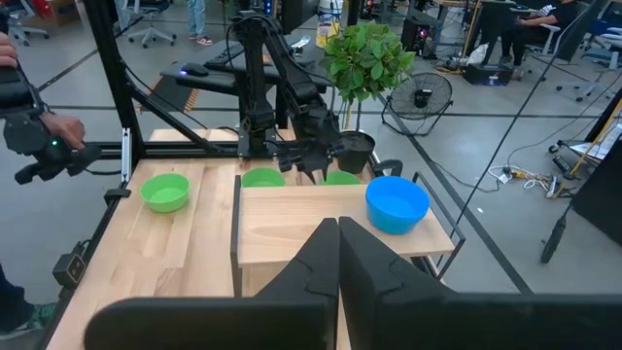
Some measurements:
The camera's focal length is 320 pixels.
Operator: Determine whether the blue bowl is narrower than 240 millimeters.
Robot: Yep
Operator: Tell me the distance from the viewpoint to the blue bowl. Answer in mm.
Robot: 626
